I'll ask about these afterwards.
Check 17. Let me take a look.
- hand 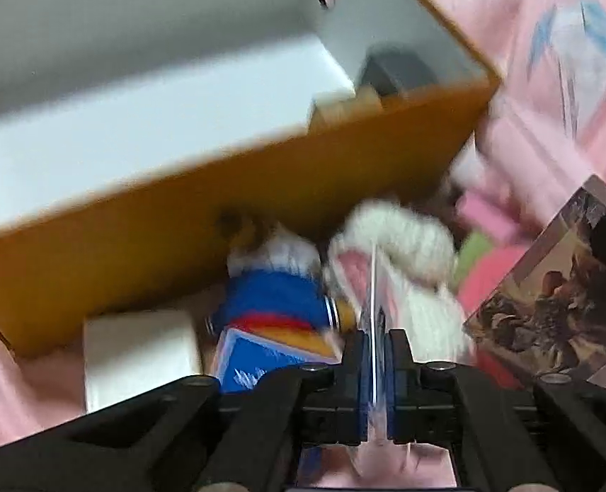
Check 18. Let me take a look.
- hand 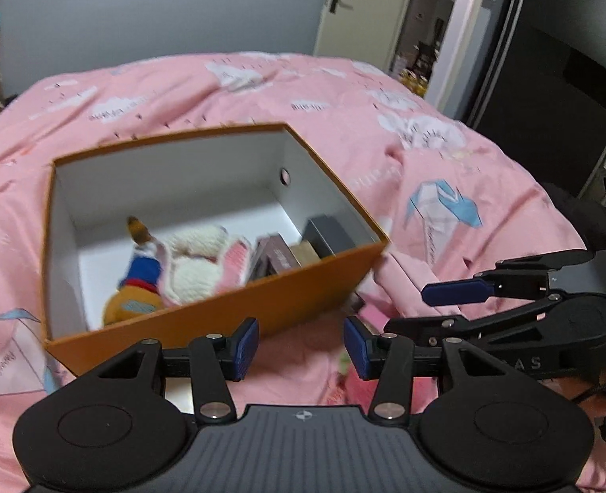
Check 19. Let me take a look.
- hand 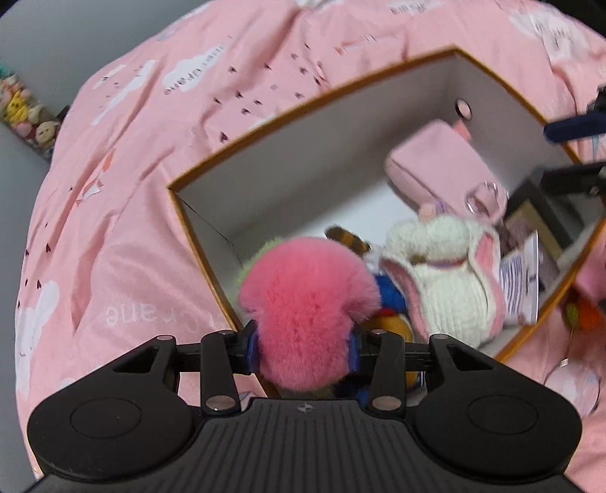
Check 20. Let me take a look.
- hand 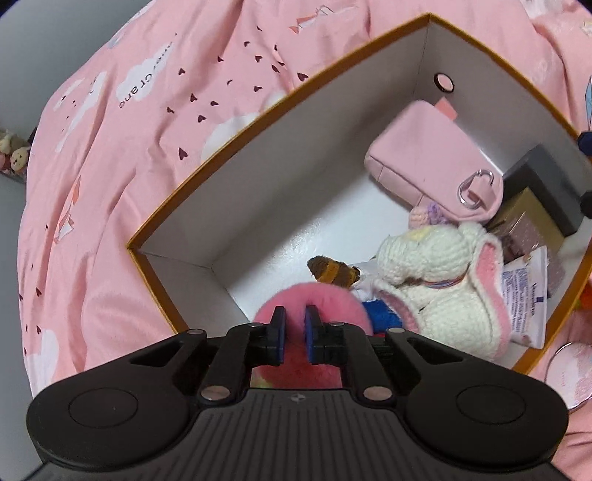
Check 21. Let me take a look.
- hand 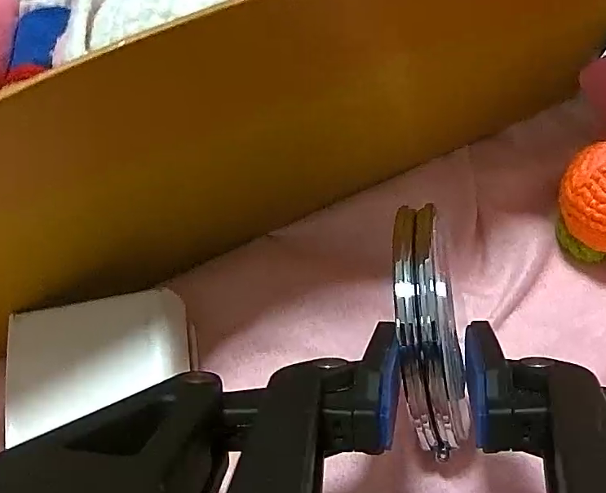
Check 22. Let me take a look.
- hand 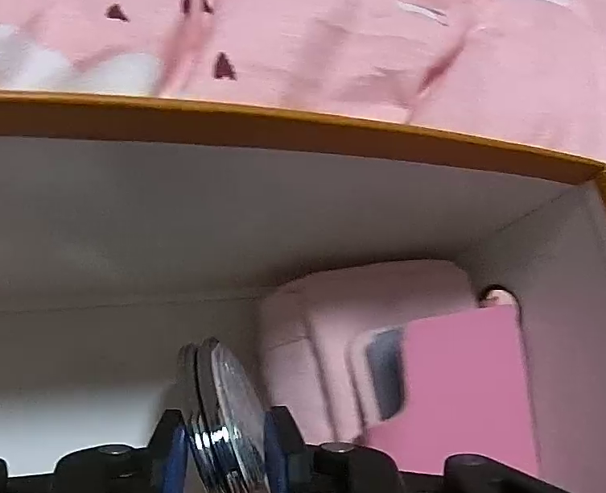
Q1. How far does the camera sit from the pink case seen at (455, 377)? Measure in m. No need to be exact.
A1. 0.19

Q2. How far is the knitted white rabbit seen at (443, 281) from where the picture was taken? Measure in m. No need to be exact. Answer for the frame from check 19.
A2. 0.17

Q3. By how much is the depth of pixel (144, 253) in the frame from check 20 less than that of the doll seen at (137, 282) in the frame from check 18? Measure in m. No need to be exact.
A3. 0.07

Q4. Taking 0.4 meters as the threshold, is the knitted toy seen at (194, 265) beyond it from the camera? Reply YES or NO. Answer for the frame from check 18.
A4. NO

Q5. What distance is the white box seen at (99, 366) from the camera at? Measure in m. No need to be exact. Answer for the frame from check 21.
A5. 0.17

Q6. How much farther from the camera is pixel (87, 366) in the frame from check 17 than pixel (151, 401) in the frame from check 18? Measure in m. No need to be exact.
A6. 0.19

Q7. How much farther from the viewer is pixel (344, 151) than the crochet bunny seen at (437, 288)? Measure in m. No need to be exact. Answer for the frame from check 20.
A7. 0.10

